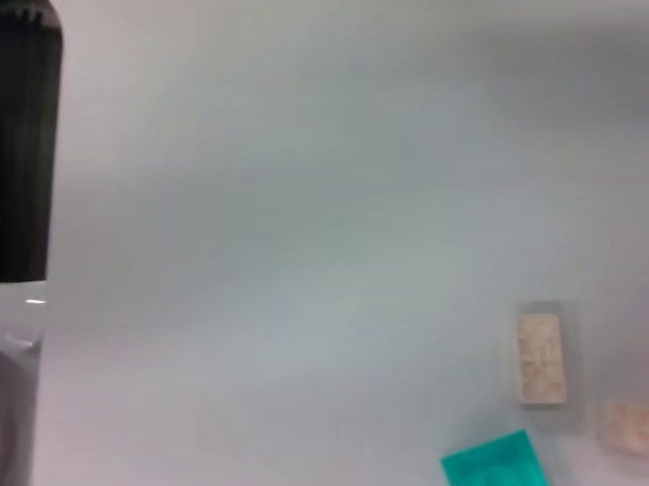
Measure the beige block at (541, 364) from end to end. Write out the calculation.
Actual size ≈ 3.5 cm
Opposite edges: (540, 314), (543, 404)
Size in pixels = sqrt((543 - 540)^2 + (404 - 314)^2) = 90 px
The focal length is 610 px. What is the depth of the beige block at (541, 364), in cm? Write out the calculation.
Depth = focal length * actual size / size in pixels = 610 * 3.5 / 90 = 23.7 cm
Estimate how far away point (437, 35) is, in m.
0.289
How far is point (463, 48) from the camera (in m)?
0.285
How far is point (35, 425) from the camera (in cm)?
24.8
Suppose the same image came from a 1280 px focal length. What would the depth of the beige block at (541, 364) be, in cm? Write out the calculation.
Depth = focal length * actual size / size in pixels = 1280 * 3.5 / 90 = 49.8 cm
